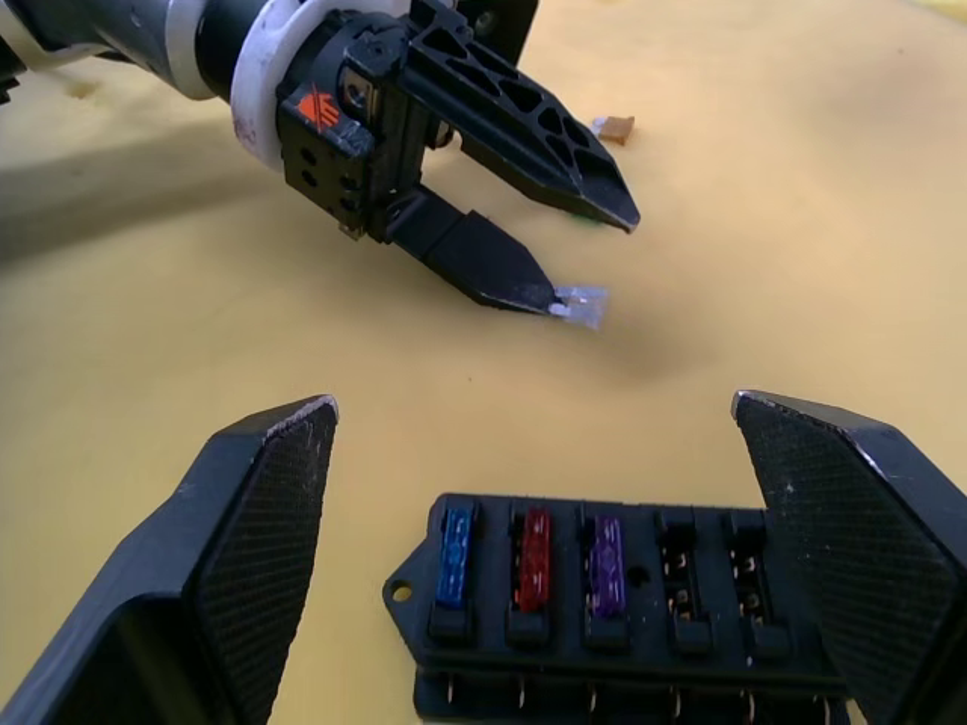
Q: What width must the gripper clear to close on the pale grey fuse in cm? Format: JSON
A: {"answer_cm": 1.7}
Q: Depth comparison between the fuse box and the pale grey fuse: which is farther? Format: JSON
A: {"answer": "pale grey fuse"}
